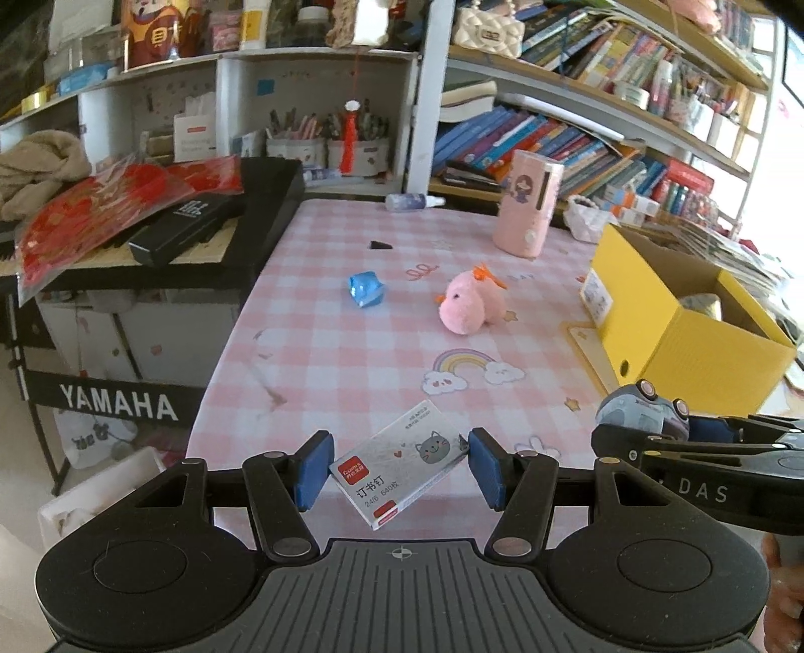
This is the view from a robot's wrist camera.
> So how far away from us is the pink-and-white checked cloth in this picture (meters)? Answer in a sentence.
The camera is separated from the pink-and-white checked cloth by 0.328 m.
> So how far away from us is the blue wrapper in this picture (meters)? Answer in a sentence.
The camera is separated from the blue wrapper by 0.398 m.
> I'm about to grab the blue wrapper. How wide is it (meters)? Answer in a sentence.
Side to side, the width of the blue wrapper is about 0.037 m.
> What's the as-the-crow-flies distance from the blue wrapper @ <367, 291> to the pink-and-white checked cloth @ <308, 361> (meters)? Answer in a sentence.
The segment joining the blue wrapper @ <367, 291> and the pink-and-white checked cloth @ <308, 361> has a length of 0.110 m.
